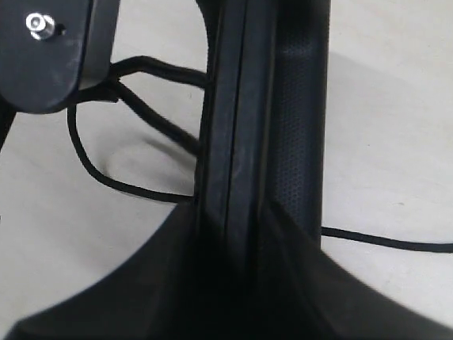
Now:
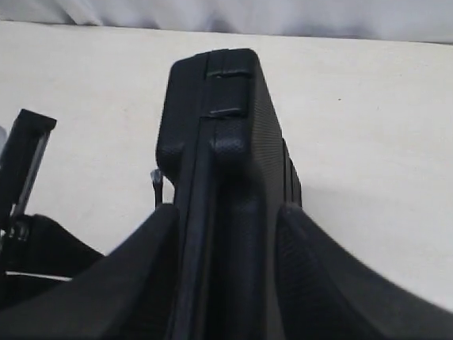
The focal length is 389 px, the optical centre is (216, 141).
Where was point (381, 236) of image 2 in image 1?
[443, 124]
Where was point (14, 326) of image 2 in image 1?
on the gripper
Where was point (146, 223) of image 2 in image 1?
on the gripper
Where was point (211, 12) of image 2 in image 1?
out of view
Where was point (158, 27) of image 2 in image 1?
out of view
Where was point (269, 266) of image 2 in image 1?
moved
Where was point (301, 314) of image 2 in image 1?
on the gripper
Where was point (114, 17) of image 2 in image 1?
out of view
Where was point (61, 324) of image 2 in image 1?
on the gripper
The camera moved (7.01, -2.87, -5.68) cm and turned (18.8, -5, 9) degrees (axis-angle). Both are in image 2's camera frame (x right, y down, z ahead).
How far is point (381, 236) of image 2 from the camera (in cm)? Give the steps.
Same point in image 1: (443, 124)
Lens distortion: small
With the camera's turn undone = (443, 124) rotated by (-18.8, 5, -9) degrees = (502, 215)
Parallax in x = 502 - 381 = 121 px
Pixels from centre = 502 - 216 = 286 px
Depth = (focal length * move right - pixels from centre * move ahead) / parallax = (389 * 7.01 - 286 * (-5.68)) / 121 = (2726.89 - (-1624.48)) / 121 = 4351.37 / 121 = 36.0 cm
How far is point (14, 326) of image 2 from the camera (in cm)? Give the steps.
Same point in image 1: it moves with the camera, so can't triangulate
Estimated depth: about 5.4 cm
